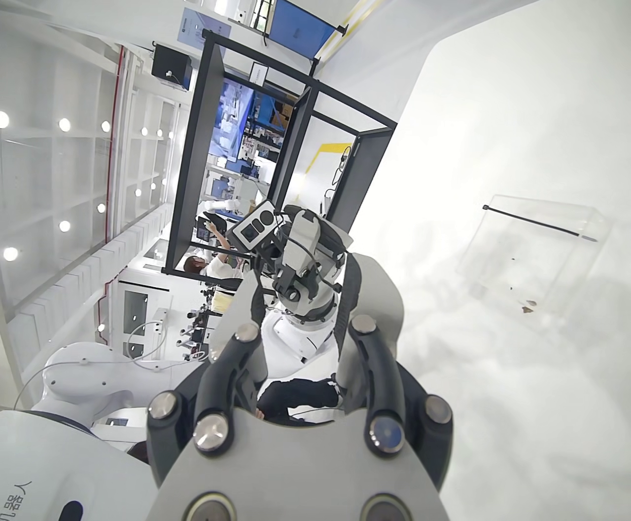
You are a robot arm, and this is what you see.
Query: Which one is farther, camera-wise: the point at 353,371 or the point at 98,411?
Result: point at 98,411
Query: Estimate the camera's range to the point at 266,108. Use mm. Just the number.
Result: 2373
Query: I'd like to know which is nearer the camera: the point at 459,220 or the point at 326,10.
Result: point at 459,220
